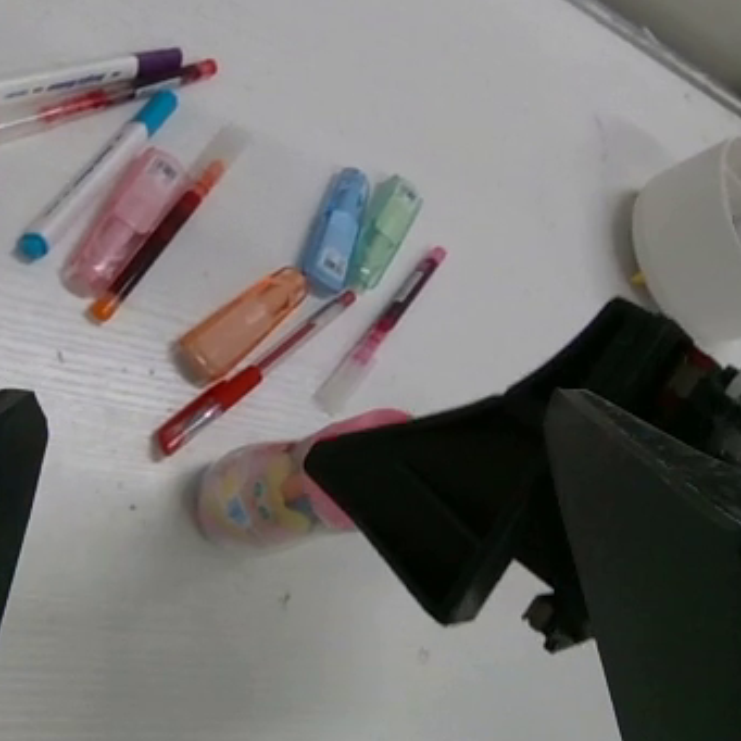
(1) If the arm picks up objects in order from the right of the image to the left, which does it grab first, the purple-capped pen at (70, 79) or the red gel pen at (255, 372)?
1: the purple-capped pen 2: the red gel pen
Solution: 2
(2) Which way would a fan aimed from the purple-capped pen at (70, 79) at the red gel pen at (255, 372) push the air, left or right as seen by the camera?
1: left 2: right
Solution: 2
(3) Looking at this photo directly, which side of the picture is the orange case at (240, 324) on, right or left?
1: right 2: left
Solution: 2
